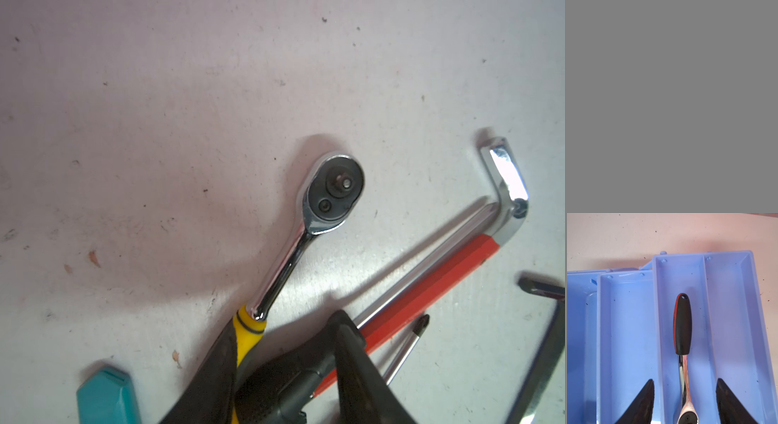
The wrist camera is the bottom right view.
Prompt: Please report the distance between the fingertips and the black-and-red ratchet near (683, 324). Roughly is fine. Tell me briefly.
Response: The black-and-red ratchet near (683, 324) lies roughly 6cm from the fingertips.

